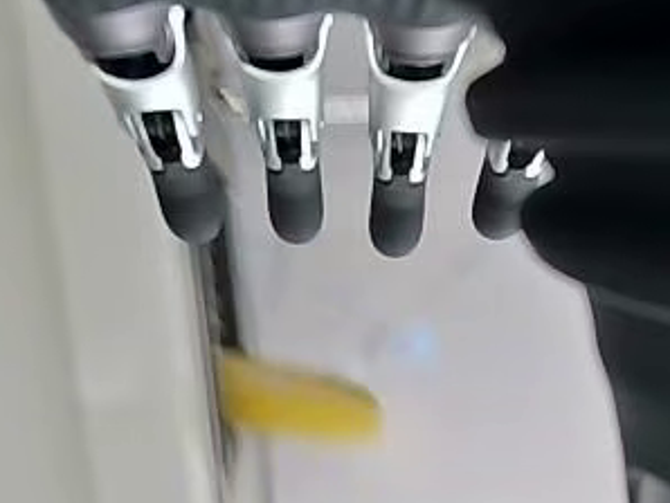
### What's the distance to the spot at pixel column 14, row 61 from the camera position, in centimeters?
29.7

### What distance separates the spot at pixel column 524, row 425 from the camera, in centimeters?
85.4

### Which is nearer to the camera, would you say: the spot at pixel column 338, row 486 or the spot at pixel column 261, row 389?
spot at pixel column 261, row 389

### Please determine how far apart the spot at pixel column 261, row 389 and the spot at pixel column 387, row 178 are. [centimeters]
31.0

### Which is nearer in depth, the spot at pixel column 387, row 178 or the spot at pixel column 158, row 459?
spot at pixel column 387, row 178

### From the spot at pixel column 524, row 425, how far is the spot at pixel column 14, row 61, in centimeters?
72.6

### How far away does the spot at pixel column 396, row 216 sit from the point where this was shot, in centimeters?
16.6

